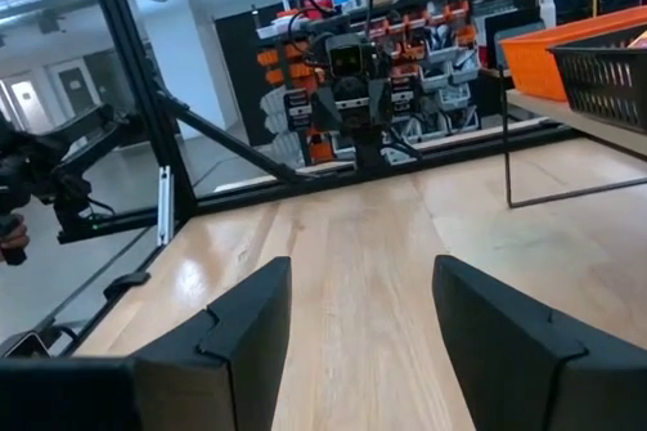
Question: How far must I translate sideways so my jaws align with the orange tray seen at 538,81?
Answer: Close to 20 centimetres to the right.

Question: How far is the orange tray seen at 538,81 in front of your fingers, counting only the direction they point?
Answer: 32 centimetres forward.

